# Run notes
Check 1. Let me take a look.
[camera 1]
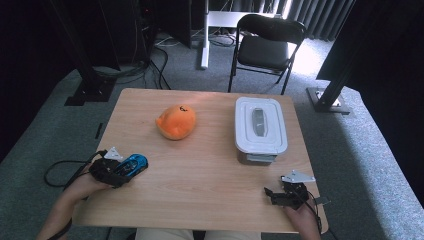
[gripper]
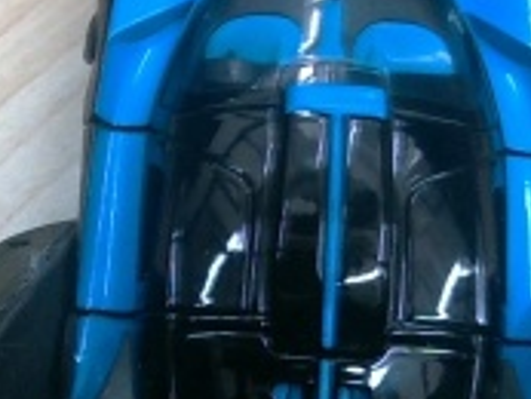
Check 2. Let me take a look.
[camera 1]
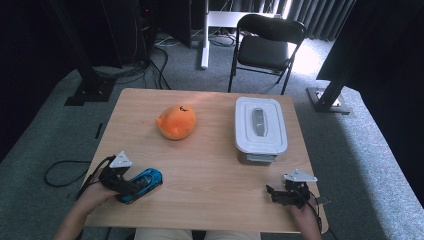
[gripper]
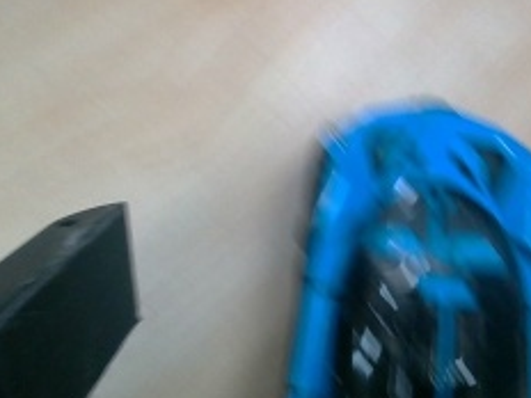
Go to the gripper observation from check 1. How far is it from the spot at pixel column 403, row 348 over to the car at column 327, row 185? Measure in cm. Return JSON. {"answer_cm": 2.0}
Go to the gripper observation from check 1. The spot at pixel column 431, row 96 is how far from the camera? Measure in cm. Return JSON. {"answer_cm": 7.8}
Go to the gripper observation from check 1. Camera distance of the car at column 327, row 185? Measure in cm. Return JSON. {"answer_cm": 7.3}
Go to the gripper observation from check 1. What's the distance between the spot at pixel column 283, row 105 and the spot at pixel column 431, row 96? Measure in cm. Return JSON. {"answer_cm": 1.7}
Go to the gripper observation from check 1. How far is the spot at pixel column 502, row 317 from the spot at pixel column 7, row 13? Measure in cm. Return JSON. {"answer_cm": 9.7}
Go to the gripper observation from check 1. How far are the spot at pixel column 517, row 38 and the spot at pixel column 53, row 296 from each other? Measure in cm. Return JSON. {"answer_cm": 6.3}
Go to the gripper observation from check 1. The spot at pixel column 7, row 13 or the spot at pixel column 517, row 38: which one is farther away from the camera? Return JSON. {"answer": "spot at pixel column 7, row 13"}
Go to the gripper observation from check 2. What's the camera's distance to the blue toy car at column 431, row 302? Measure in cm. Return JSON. {"answer_cm": 10.9}
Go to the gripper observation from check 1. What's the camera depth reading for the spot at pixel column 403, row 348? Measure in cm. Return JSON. {"answer_cm": 7.2}
